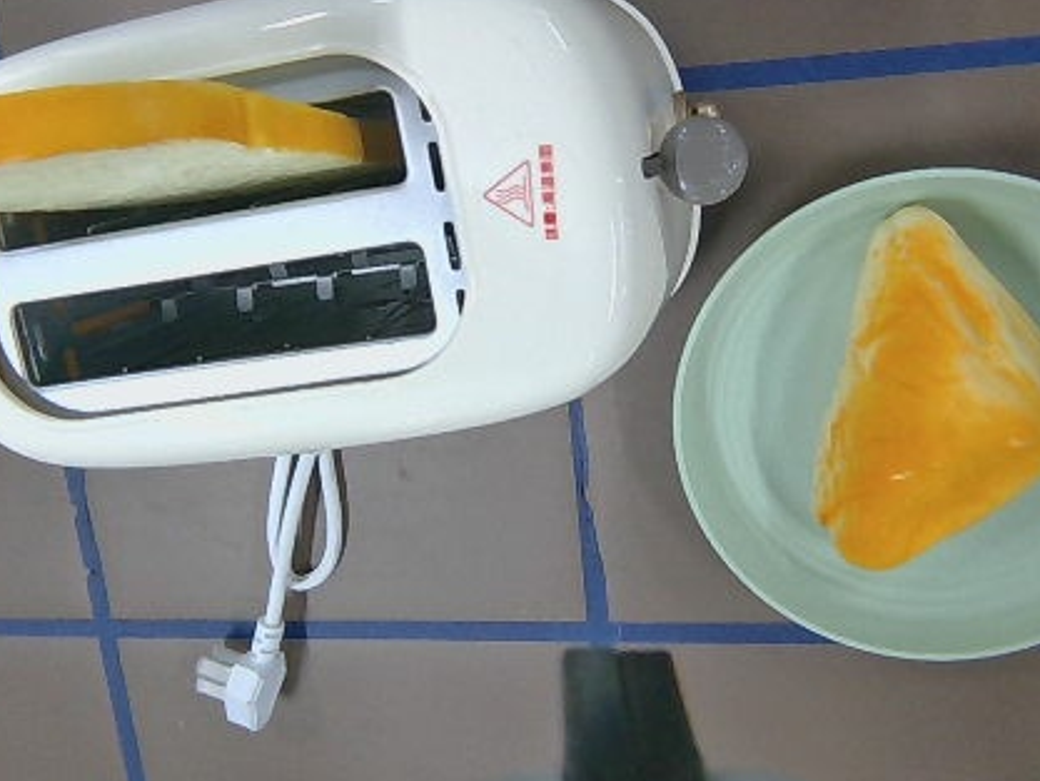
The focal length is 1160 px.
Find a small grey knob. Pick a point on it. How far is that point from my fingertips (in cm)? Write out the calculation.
Where the fingertips would meet: pixel (616, 719), depth ≈ 16.0 cm
Small grey knob: pixel (702, 163), depth ≈ 31.6 cm
Forward = object depth − fingertip depth = 31.6 − 16.0 = 15.6 cm
Right of the fingertips ≈ 3.5 cm
Down from the fingertips ≈ -9.5 cm
Total distance = √(forward² + right² + down²) = √(15.6² + 3.5² + (-9.5)²) = 18.6 cm
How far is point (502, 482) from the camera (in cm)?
50.8
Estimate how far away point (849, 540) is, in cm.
45.0
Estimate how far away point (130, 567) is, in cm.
55.8
